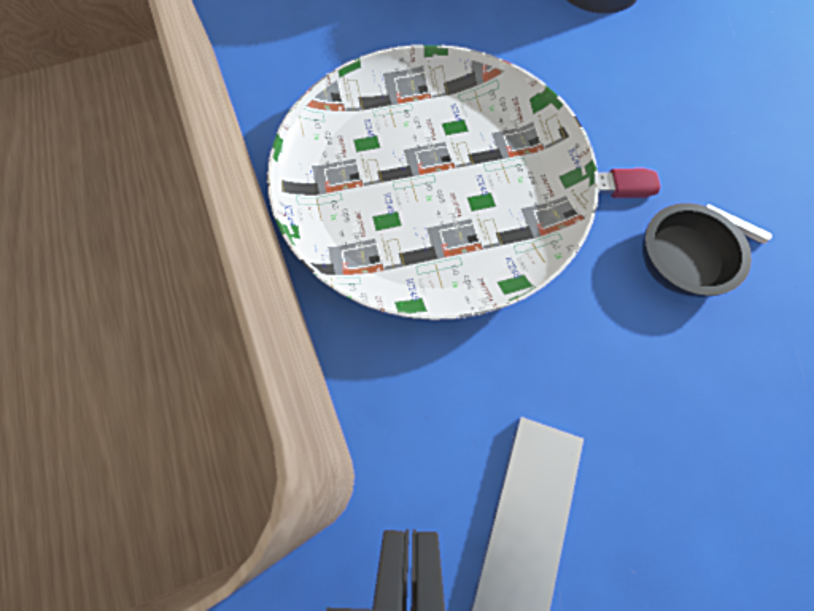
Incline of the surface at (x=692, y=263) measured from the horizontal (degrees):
0
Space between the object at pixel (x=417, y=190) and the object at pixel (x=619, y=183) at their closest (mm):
10
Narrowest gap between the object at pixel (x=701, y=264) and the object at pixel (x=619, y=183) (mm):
15
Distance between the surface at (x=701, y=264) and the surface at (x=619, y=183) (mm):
63
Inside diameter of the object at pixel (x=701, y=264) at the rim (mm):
45
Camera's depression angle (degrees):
69
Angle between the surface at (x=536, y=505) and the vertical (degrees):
90
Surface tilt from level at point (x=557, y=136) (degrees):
31
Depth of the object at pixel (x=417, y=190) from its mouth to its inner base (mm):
15
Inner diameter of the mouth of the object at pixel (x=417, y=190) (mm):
177
